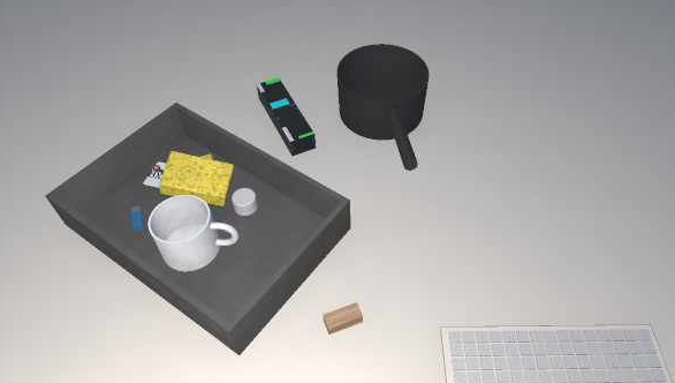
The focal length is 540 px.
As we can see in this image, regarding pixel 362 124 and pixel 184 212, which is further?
pixel 362 124

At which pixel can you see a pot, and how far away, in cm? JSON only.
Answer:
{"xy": [384, 83], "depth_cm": 110.1}

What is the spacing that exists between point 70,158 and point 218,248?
35.5 cm

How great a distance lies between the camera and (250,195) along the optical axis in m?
0.889

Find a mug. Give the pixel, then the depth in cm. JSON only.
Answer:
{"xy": [184, 224], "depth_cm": 88.2}

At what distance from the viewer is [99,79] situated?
1.135 metres

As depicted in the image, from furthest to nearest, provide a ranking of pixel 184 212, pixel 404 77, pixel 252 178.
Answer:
pixel 404 77 > pixel 252 178 > pixel 184 212

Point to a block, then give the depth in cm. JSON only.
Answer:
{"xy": [342, 317], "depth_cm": 76.2}

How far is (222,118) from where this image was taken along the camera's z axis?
1052 millimetres

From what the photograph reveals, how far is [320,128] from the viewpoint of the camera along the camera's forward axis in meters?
1.028

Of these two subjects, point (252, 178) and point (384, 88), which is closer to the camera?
point (252, 178)

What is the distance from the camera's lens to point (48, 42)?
1218 mm

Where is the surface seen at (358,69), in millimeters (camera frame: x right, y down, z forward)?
(43, -241, 1064)

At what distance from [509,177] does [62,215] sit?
73.5 centimetres

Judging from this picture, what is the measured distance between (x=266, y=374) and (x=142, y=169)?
44.4cm

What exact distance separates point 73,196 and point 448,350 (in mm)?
620

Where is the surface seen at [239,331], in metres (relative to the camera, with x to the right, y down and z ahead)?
(-0.128, 0.183, 0.716)

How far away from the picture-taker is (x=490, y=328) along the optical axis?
74.8cm

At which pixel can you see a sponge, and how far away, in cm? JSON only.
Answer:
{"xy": [196, 178], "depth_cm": 86.1}

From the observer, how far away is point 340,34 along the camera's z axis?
1.220 m

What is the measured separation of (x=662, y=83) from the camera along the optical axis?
109.0cm
